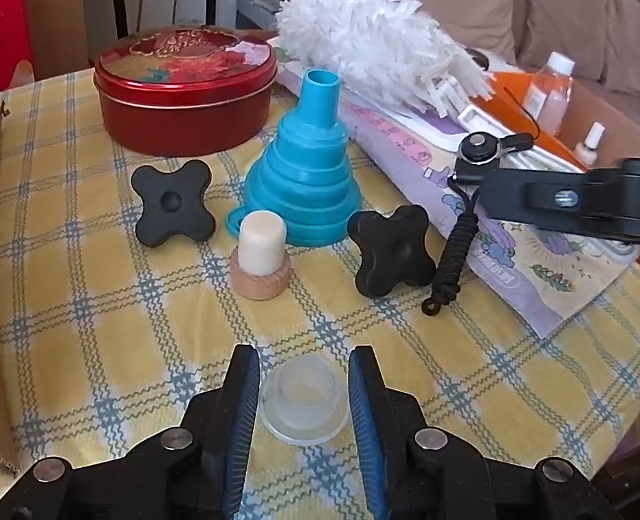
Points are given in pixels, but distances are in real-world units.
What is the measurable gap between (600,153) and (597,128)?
5.6 centimetres

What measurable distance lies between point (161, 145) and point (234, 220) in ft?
0.224

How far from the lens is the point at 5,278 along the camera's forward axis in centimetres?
15.2

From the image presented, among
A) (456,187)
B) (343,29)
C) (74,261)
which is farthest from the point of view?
(343,29)

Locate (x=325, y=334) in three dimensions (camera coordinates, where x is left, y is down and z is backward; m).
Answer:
(-0.002, 0.029, -0.163)

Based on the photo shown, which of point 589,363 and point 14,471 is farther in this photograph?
point 589,363

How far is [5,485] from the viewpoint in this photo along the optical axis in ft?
0.316

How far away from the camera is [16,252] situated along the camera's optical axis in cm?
16.2

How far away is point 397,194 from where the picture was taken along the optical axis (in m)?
0.232

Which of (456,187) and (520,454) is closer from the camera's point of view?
(520,454)

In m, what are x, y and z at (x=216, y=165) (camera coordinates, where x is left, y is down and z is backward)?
(0.056, -0.051, -0.223)

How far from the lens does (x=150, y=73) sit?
196mm

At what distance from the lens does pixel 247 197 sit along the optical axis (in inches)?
7.91

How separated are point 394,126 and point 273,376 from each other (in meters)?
0.162

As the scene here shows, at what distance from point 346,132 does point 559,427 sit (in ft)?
0.513

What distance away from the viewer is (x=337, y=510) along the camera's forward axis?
0.116m

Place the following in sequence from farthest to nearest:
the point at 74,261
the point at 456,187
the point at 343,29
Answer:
the point at 343,29
the point at 456,187
the point at 74,261

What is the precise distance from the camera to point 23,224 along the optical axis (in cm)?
17.4

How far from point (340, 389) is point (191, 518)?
0.089 m

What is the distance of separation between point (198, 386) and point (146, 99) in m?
0.146

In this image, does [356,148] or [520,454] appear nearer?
[520,454]

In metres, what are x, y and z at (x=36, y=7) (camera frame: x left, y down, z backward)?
(0.427, -0.383, -0.453)

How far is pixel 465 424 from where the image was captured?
14.3 cm
